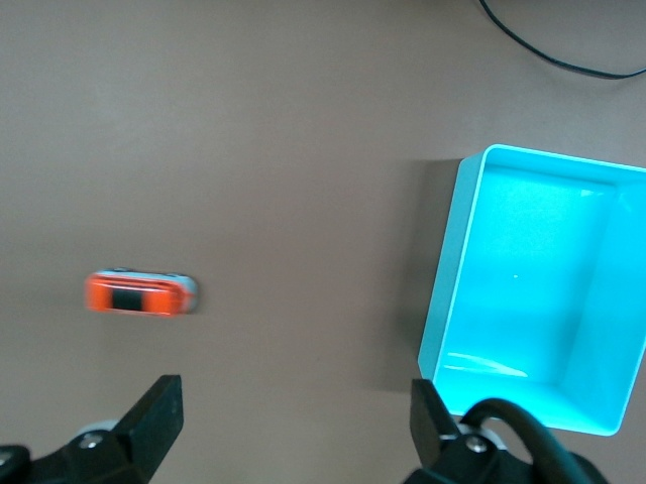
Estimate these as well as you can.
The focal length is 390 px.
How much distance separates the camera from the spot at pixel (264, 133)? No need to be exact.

20 inches

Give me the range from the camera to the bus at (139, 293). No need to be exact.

20 inches

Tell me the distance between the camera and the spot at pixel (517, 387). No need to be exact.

22 inches

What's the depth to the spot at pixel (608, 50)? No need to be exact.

20 inches

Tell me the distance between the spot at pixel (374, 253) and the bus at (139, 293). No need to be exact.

12 inches

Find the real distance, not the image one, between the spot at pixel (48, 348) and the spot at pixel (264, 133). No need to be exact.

17 inches

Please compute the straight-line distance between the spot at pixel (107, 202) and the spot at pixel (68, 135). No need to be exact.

4 inches

